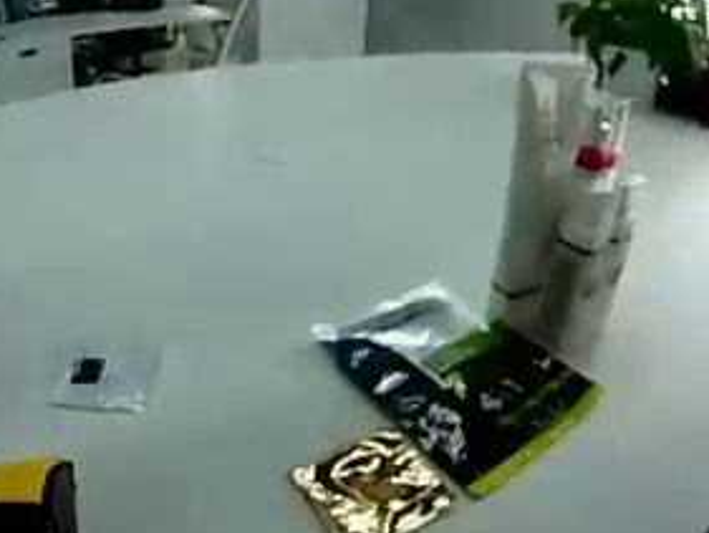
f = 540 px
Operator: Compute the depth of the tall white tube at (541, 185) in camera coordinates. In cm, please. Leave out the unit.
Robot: 30.9
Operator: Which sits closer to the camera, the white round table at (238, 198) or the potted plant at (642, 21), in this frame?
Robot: white round table
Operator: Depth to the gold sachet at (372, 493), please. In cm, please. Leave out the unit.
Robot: 25.3
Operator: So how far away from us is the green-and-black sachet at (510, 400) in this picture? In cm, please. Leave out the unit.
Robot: 30.8
